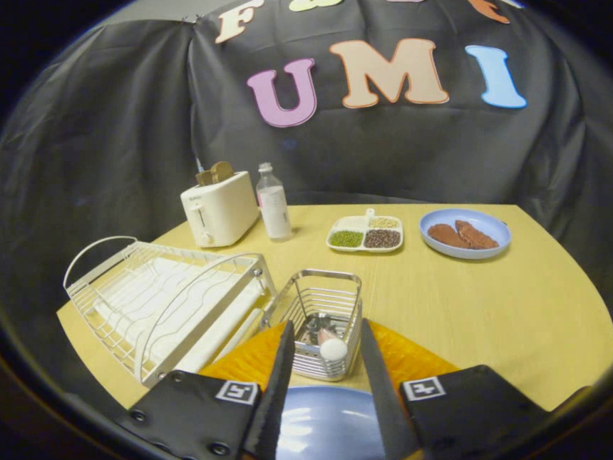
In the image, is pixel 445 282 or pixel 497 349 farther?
pixel 445 282

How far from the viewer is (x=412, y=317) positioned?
0.262 meters

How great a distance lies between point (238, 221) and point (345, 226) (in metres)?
0.266

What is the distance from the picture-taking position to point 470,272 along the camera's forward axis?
30.4 cm

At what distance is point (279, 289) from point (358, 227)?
0.793ft

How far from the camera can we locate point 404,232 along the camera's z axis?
47.1cm

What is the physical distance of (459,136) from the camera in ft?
1.836

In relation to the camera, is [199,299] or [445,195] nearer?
[199,299]

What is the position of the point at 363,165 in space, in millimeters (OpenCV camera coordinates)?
(194, -255, 759)

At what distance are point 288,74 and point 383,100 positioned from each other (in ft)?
1.272

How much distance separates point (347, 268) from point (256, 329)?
0.651 feet

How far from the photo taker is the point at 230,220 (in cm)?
54.5

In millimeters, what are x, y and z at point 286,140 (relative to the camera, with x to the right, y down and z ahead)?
(-81, -391, 835)

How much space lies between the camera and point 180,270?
47.3 cm

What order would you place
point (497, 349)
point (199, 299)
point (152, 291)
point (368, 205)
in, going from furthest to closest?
1. point (368, 205)
2. point (152, 291)
3. point (199, 299)
4. point (497, 349)

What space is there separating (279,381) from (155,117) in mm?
1215

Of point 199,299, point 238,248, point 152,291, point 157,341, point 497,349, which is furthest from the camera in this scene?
point 238,248

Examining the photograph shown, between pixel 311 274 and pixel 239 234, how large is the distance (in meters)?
0.373

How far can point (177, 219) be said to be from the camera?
100.4cm

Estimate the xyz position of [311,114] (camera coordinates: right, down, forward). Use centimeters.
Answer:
(0.7, -47.9, 74.8)

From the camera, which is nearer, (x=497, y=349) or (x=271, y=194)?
(x=497, y=349)

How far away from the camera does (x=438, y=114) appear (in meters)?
0.560

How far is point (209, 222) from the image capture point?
0.520m
